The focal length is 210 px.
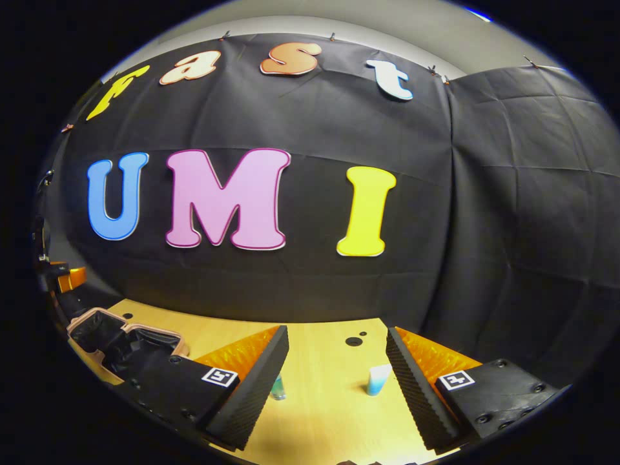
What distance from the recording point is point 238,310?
25.40 inches

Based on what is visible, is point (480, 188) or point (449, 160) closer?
point (480, 188)

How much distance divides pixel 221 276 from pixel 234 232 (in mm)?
171

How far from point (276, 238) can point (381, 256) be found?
1.110 feet

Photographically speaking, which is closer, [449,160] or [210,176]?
[210,176]

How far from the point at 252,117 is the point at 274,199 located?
293mm

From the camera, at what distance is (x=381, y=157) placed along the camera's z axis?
57.9 cm

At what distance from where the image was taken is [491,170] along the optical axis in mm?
496

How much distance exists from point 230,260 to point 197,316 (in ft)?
1.157

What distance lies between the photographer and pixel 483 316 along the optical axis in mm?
494

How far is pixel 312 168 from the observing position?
0.552 m

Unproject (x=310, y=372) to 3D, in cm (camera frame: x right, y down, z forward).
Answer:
(-1.2, 41.2, 41.9)

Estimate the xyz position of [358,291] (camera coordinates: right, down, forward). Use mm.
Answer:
(162, 228, 659)

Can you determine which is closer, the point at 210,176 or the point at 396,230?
the point at 210,176

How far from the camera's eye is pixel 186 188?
19.90 inches

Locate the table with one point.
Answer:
[322,413]

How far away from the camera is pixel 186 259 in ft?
1.818

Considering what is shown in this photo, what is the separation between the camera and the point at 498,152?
0.460 meters
